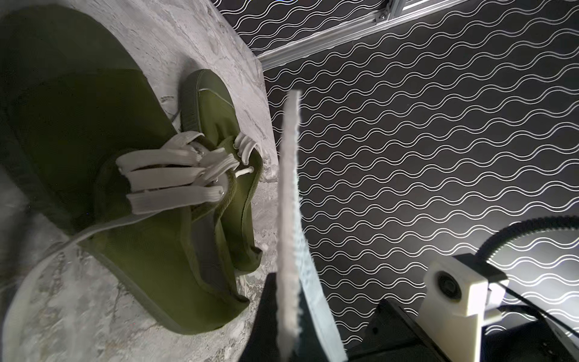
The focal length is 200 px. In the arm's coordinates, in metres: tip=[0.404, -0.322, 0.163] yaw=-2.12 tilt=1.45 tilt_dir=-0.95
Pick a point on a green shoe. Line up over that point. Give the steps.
Green shoe: at (81, 112)
Spot straight below the gripper: (66, 303)
Gap right in the picture ≈ -0.068 m (as if seen from straight overhead; perspective puts the point's pixel right of the landing spot)
Gap up in the picture ≈ 0.083 m
Picture right, in the arm's axes = (cos(yaw), sin(yaw)) = (cos(-2.12), sin(-2.12)) = (-0.522, -0.853)
Picture up, in the arm's axes = (-sin(yaw), cos(yaw)) = (0.853, -0.522)
Move = gap right · picture right + gap up · picture up = -0.068 · (-0.522, -0.853) + 0.083 · (0.853, -0.522) = (0.106, 0.015) m
New position = tip + move = (0.404, -0.322) + (0.106, 0.015) = (0.510, -0.307) m
Length of the move = √(0.106² + 0.015²) = 0.107 m
Already lined up (within 0.02 m)? 0.107 ≥ 0.02, so no
